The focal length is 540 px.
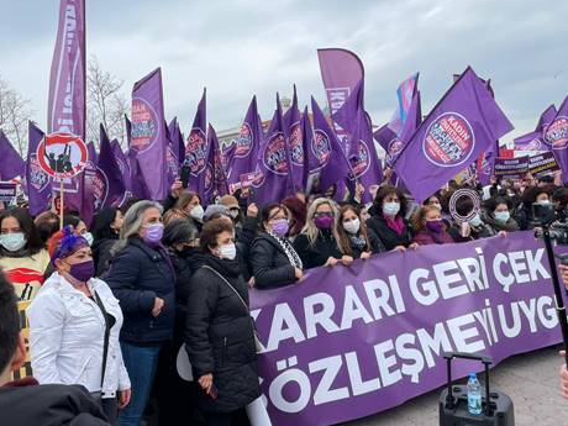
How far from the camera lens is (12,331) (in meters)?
1.33

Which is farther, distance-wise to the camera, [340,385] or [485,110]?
[485,110]

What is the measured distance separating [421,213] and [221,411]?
11.2 ft

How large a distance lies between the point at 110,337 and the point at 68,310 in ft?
1.14

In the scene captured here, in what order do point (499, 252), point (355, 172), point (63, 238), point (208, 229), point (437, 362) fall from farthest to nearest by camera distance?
point (355, 172)
point (499, 252)
point (437, 362)
point (208, 229)
point (63, 238)

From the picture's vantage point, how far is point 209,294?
3.69 metres

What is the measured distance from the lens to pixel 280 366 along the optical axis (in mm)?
4364

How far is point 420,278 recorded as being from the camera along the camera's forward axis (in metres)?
5.13

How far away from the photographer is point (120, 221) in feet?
18.5

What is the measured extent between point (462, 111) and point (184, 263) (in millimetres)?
3584

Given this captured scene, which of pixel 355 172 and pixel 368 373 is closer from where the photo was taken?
pixel 368 373

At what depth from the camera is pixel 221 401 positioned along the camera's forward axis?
3.70m

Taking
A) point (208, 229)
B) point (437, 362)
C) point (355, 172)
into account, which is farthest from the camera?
point (355, 172)

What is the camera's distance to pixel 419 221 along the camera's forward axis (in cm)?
612

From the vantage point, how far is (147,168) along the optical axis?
668 cm

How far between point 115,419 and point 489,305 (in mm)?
3712

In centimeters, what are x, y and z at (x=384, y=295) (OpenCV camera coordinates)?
(90, 74, 487)

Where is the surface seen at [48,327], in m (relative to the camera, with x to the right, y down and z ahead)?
(-1.25, 0.61, 2.86)

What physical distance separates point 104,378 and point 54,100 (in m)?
2.94

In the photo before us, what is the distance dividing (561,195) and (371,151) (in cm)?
283

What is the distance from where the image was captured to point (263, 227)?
5.11 meters

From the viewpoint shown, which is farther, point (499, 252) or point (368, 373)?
point (499, 252)

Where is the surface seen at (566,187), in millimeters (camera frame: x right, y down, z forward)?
(4466, -413, 8611)
